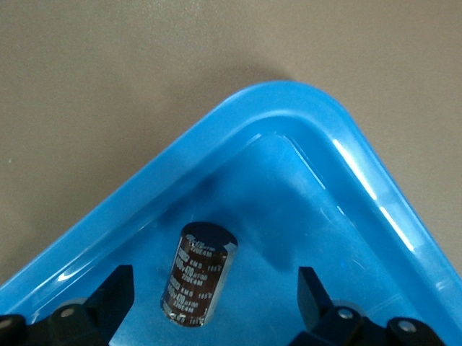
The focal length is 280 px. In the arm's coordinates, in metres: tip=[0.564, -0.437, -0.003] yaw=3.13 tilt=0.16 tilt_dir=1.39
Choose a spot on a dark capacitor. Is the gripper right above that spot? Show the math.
Dark capacitor: at (197, 274)
Where the gripper would land: (215, 281)
Offset right in the picture ~ -0.005 m
Offset up in the picture ~ 0.023 m
Picture right, in the arm's axes = (cos(yaw), sin(yaw)) = (cos(3.13), sin(3.13)) = (-1.000, 0.012)
Picture up, in the arm's axes = (-sin(yaw), cos(yaw)) = (-0.012, -1.000)
Move = offset right * picture right + offset up * picture up = -0.005 * (-1.000, 0.012) + 0.023 * (-0.012, -1.000) = (0.005, -0.023) m
New position = tip + move = (0.564, -0.437) + (0.005, -0.023) = (0.569, -0.460) m
Distance to move = sqrt(0.005**2 + (-0.023)**2) = 0.024 m
Lined up (within 0.02 m)? 0.024 >= 0.02, so no
